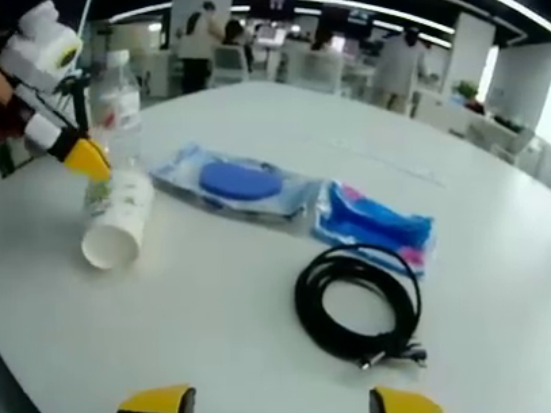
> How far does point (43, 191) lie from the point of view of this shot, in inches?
13.0 in
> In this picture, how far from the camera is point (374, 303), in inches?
8.9 in
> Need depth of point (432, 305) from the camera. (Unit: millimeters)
230 mm
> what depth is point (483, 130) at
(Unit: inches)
100.6 in
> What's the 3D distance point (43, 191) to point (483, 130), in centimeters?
361.4 cm
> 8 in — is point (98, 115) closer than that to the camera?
No
